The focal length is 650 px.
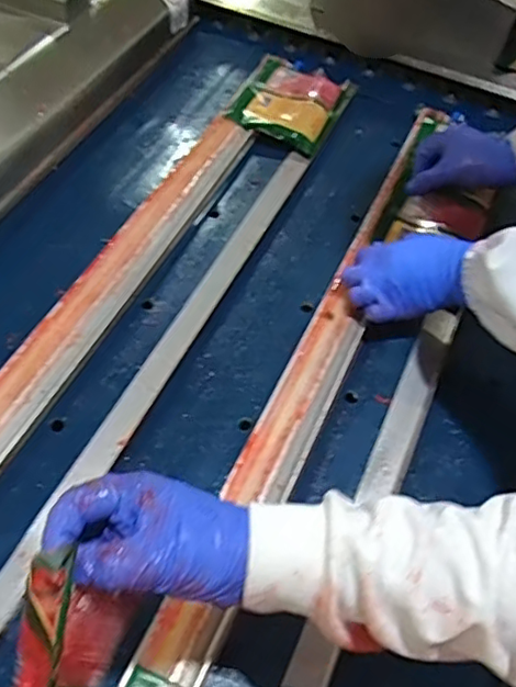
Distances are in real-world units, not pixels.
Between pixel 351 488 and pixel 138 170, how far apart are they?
18.71 inches

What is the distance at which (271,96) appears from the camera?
892 millimetres

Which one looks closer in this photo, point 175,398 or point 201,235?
point 175,398

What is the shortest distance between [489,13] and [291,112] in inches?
12.86

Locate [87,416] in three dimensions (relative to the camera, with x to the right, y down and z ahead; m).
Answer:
(-0.162, 0.069, 0.611)

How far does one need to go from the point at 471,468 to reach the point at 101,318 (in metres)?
0.38

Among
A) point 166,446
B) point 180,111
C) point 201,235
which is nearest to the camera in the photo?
point 166,446

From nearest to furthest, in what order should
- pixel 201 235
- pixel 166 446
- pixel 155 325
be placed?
1. pixel 166 446
2. pixel 155 325
3. pixel 201 235

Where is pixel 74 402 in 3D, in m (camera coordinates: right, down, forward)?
(-0.174, 0.055, 0.609)

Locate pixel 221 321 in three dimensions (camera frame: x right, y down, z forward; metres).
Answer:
(-0.039, -0.024, 0.687)

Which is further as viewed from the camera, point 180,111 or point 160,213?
point 180,111

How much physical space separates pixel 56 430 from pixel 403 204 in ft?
1.55

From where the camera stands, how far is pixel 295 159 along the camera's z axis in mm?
829

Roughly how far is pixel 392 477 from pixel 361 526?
250mm

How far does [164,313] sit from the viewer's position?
27.13 inches

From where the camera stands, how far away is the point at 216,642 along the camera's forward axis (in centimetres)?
48.1

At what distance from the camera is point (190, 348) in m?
0.66

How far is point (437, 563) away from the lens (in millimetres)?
343

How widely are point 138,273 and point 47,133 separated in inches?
9.52

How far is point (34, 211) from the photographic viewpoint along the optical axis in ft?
2.54

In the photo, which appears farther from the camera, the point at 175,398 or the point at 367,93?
the point at 367,93

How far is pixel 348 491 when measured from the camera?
23.14 inches

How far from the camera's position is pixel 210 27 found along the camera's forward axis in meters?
1.04
